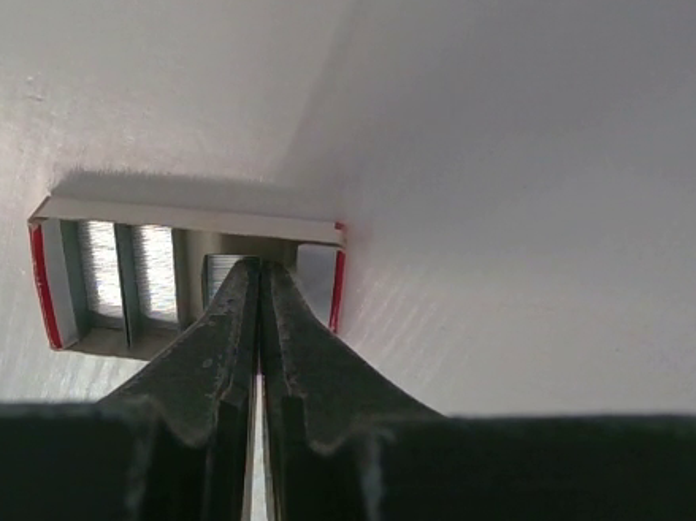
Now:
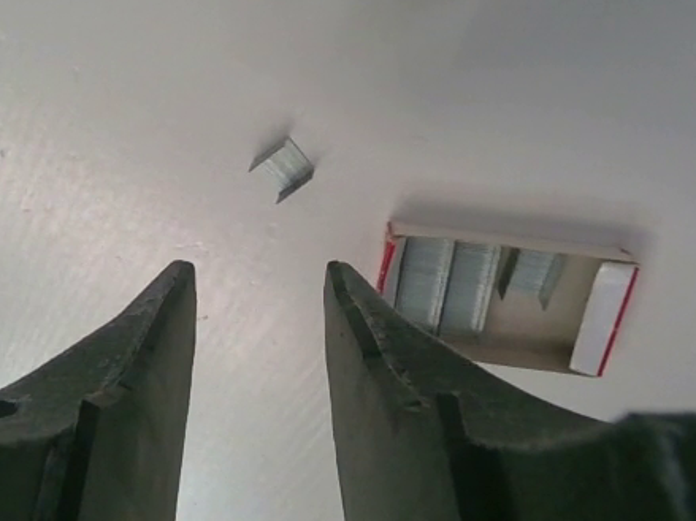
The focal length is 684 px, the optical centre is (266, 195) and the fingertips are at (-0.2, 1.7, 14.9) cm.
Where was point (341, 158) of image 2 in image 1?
out of view
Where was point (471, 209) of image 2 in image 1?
[144, 188]
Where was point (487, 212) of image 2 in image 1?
[163, 191]
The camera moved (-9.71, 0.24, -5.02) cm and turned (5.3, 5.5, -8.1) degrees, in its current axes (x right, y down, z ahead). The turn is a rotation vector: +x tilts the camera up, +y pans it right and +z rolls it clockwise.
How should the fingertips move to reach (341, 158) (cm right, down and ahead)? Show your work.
Same point in image 1: out of view, so can't triangulate
Estimated depth ≈ 18.9 cm
Right of the camera = (x − centre x) × depth / focal length = (341 − 266) × 18.9 / 684 = 2.1 cm
Down from the camera = (y − centre y) × depth / focal length = (158 − 195) × 18.9 / 684 = -1.0 cm
Offset = (right, down, depth) − fingertips = (2.1, -1.0, 18.9) − (-0.2, 1.7, 14.9) = (2.3, -2.7, 4.0) cm
Is that point where the fingertips would close? no
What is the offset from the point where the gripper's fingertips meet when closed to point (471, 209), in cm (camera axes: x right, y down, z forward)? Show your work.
Same point in image 1: (144, 188)
Lens distortion: small
Without the rotation = (144, 188) rotated by (-5.3, -5.5, 8.1) degrees = (72, 229)
Shift in x = 72 − 471 = -399 px
Pixels from centre = 72 − 266 = -194 px
Depth = (focal length × move right − pixels from centre × move ahead) / shift = (684 × (-9.71) − (-194) × (-5.02)) / (-399) = (-6641.64 − 973.88) / (-399) = -7615.52 / (-399) = 19.1 cm
Right of the camera = (x − centre x) × depth / focal length = (471 − 266) × 19.1 / 684 = 5.7 cm
Down from the camera = (y − centre y) × depth / focal length = (209 − 195) × 19.1 / 684 = 0.4 cm
Offset = (right, down, depth) − fingertips = (5.7, 0.4, 19.1) − (-0.2, 1.7, 14.9) = (5.9, -1.3, 4.2) cm
Is that point where the fingertips would close? no
